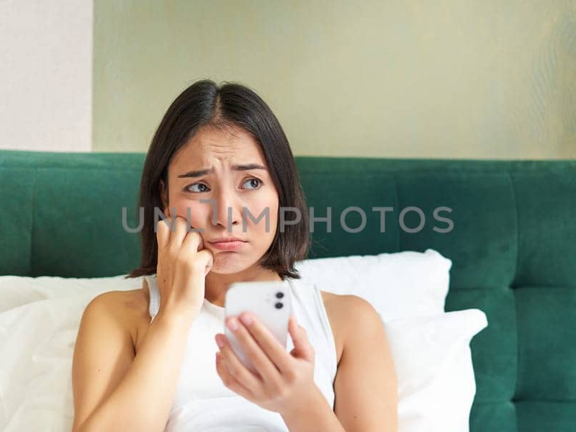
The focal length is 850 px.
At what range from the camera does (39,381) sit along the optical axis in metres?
1.38

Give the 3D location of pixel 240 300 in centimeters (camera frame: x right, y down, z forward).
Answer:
(-6, 10, 104)

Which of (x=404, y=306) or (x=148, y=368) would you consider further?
(x=404, y=306)

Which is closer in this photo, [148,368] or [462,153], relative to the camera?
[148,368]

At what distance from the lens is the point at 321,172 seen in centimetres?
170

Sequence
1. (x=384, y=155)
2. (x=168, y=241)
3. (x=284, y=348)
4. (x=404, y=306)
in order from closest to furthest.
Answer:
(x=284, y=348) → (x=168, y=241) → (x=404, y=306) → (x=384, y=155)

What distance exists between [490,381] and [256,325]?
31.6 inches

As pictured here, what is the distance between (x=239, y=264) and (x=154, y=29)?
2.27ft

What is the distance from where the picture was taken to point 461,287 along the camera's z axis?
5.58ft

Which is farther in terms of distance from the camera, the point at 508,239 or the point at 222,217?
the point at 508,239

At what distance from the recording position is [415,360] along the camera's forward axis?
1.46 metres

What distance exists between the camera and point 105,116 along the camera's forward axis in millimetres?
1743

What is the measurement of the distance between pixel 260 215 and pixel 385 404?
0.34 meters

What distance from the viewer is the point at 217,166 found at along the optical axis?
1.26 metres

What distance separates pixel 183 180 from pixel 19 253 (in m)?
0.49

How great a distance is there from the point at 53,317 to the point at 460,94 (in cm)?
98

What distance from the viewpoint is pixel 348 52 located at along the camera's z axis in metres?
1.81

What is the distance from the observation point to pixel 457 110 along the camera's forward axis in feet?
6.09

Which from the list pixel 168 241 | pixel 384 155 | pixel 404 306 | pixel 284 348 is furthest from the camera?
pixel 384 155

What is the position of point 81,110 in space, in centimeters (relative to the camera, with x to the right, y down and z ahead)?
(-42, -22, 173)

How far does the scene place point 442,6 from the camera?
6.03ft

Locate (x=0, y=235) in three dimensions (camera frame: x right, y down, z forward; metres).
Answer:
(-0.54, 0.04, 1.59)

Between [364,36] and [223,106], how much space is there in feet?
2.00
